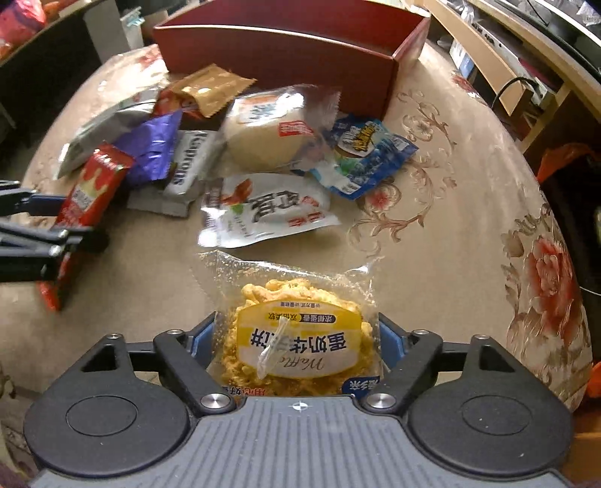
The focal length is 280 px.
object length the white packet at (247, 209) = 8.5 cm
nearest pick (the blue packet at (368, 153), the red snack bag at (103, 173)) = The red snack bag
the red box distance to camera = 18.1 cm
